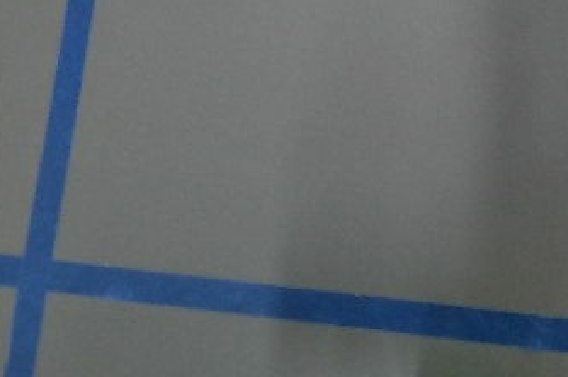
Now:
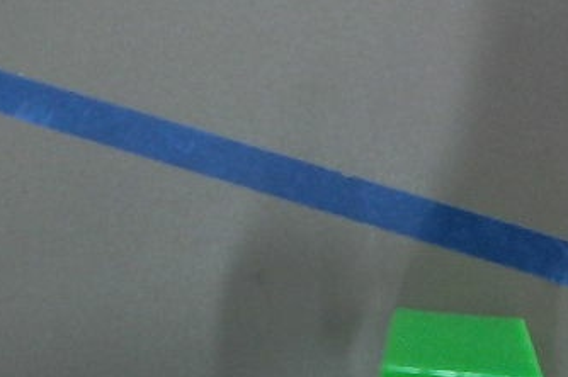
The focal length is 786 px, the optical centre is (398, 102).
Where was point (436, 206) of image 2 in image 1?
[429, 306]
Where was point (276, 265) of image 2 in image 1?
[317, 376]
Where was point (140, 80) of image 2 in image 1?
[195, 252]
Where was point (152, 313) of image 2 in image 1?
out of view
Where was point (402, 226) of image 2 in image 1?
[407, 327]
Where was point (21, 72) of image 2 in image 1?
[107, 263]
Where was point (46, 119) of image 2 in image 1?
[129, 295]
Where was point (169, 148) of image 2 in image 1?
[223, 300]
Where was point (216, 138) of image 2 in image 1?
[257, 285]
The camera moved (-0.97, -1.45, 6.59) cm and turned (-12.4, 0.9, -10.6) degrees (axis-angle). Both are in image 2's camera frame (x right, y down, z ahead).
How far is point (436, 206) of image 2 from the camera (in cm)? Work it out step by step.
In image 1: (429, 306)
Lens distortion: small
Without the rotation = (429, 306) rotated by (12.4, -0.9, 10.6) degrees = (394, 133)
Shift in y = 133 - 206 = -73 px
Pixels from centre = 133 - 102 = 31 px
Depth = (focal length · move down - pixels from centre · move ahead) / shift = (786 · (-1.45) - 31 · 6.59) / (-73) = (-1139.7 - 204.29) / (-73) = -1343.99 / (-73) = 18.4 cm
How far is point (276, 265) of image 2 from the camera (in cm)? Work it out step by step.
In image 1: (317, 376)
Lens distortion: small
Without the rotation = (317, 376) rotated by (12.4, -0.9, 10.6) degrees = (277, 178)
Shift in y = 178 - 265 = -87 px
Pixels from centre = 178 - 102 = 76 px
Depth = (focal length · move down - pixels from centre · move ahead) / shift = (786 · (-1.45) - 76 · 6.59) / (-87) = (-1139.7 - 500.84) / (-87) = -1640.54 / (-87) = 18.9 cm
